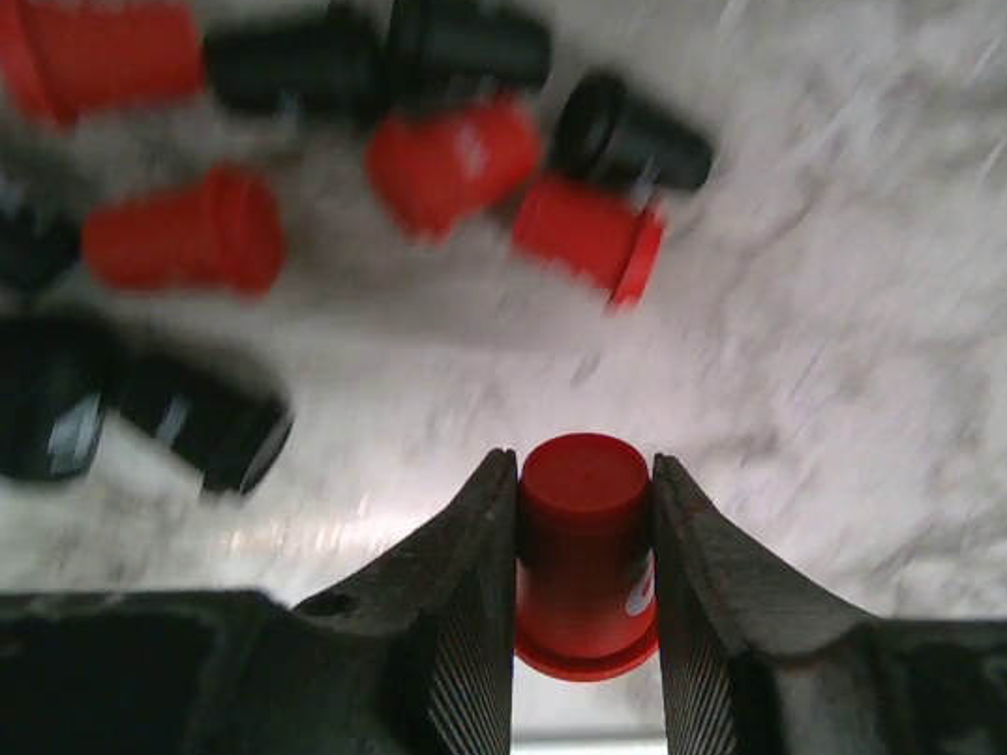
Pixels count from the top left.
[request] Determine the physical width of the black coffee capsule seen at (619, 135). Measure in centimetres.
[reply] 2.6 cm wide.
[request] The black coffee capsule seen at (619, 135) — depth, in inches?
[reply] Depth: 8.2 in.
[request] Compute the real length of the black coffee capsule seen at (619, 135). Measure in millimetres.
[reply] I make the black coffee capsule seen at (619, 135) about 47 mm.
